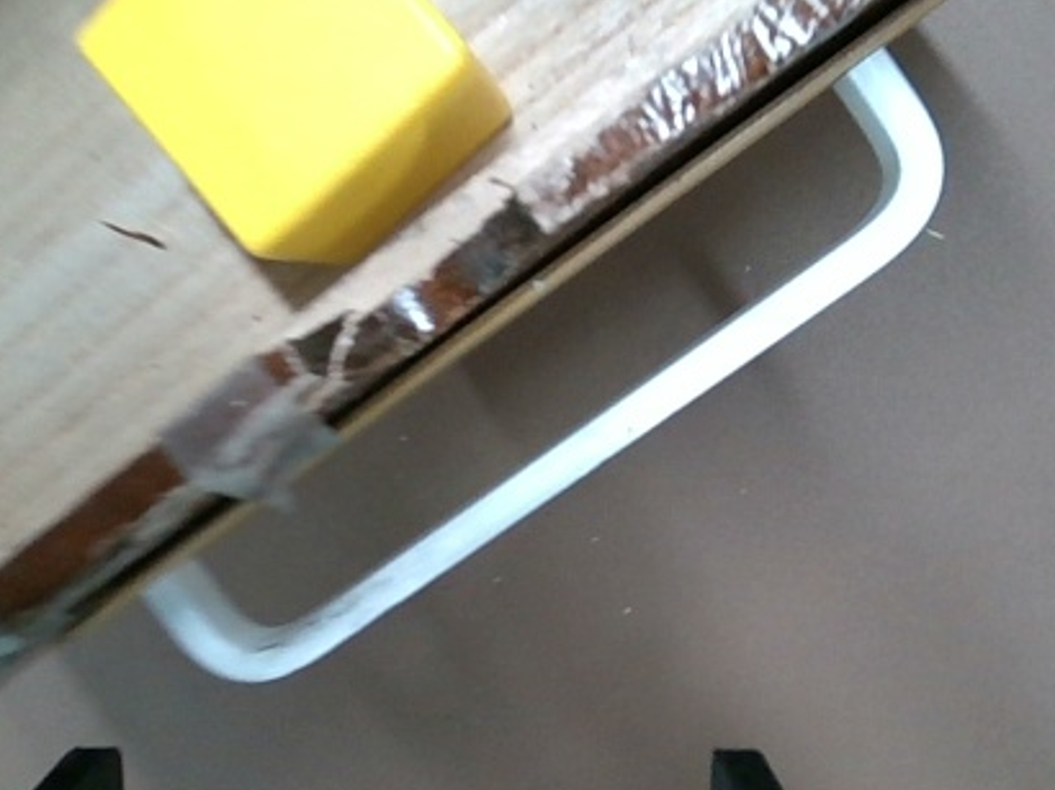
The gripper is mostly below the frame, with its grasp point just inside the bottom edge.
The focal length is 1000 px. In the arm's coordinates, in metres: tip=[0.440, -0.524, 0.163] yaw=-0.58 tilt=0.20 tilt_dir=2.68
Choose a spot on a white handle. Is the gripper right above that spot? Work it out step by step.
White handle: pixel (245, 652)
Spot straight below the gripper: (555, 536)
Error right in the picture ~ -0.041 m
Error up in the picture ~ 0.011 m, after correcting for the viewing angle (in raw pixels, the point is below the landing spot)
Picture right, in the arm's axes = (cos(yaw), sin(yaw)) = (cos(-0.58), sin(-0.58)) = (0.836, -0.548)
Picture up, in the arm's axes = (-sin(yaw), cos(yaw)) = (0.548, 0.836)
Move = error right * picture right + error up * picture up = -0.041 * (0.836, -0.548) + 0.011 * (0.548, 0.836) = (-0.028, 0.032) m
Target = tip + move = (0.440, -0.524) + (-0.028, 0.032) = (0.412, -0.492) m
Length of the move = sqrt((-0.028)**2 + 0.032**2) = 0.043 m
Lined up (within 0.02 m)? 0.043 >= 0.02, so no
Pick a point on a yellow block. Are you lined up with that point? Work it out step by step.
Yellow block: pixel (274, 47)
Spot straight below the gripper: (555, 536)
Error right in the picture ~ -0.023 m
Error up in the picture ~ 0.121 m
Picture right, in the arm's axes = (cos(yaw), sin(yaw)) = (cos(-0.58), sin(-0.58)) = (0.836, -0.548)
Picture up, in the arm's axes = (-sin(yaw), cos(yaw)) = (0.548, 0.836)
Move = error right * picture right + error up * picture up = -0.023 * (0.836, -0.548) + 0.121 * (0.548, 0.836) = (0.047, 0.114) m
Target = tip + move = (0.440, -0.524) + (0.047, 0.114) = (0.487, -0.410) m
Length of the move = sqrt(0.047**2 + 0.114**2) = 0.123 m
Lined up (within 0.02 m)? 0.123 >= 0.02, so no
